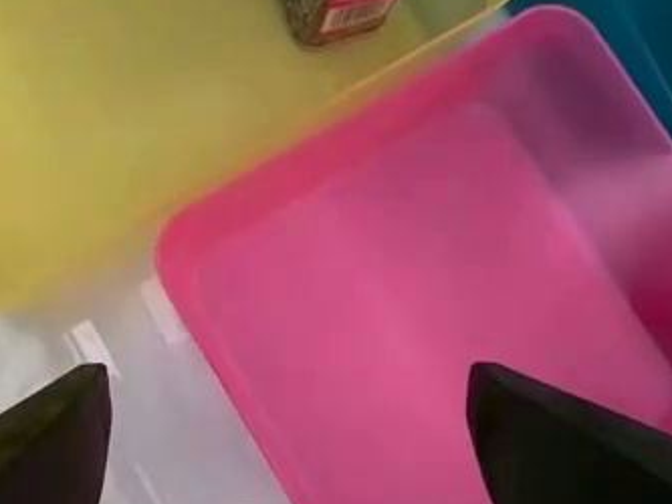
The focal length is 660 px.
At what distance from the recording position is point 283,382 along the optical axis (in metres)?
0.28

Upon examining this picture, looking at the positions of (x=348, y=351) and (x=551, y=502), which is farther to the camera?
(x=348, y=351)

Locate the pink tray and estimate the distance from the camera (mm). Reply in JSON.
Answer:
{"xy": [487, 317], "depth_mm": 307}

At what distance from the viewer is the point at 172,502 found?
266 millimetres

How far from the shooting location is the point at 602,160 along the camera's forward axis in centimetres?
29.2

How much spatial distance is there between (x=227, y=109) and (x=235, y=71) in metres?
0.02

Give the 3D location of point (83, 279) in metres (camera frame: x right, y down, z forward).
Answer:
(-0.111, 0.012, 0.275)

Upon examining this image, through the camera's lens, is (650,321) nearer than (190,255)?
No

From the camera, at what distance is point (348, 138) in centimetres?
26.5

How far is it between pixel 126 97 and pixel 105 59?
21 millimetres

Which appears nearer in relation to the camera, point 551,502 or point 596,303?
point 551,502

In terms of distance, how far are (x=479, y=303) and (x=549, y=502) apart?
0.22 m

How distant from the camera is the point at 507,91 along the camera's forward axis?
30.9cm

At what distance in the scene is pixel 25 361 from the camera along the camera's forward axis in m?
0.26

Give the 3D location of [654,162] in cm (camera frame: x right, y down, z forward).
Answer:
(11.7, -3.3, 27.0)

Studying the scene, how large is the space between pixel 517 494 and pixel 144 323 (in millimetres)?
212

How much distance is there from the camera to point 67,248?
0.27 meters

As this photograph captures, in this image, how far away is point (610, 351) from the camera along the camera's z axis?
1.036 feet
